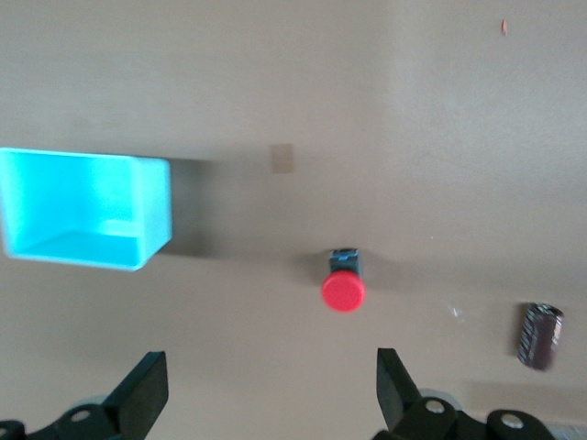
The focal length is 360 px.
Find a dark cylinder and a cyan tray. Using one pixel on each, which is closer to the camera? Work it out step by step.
Dark cylinder: pixel (539, 335), depth ≈ 35.3 cm
Cyan tray: pixel (87, 209), depth ≈ 41.2 cm
Depths: 35.3 < 41.2
Closer: dark cylinder
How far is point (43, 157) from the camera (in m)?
0.38
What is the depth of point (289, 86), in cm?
34.7
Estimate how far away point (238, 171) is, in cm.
37.5
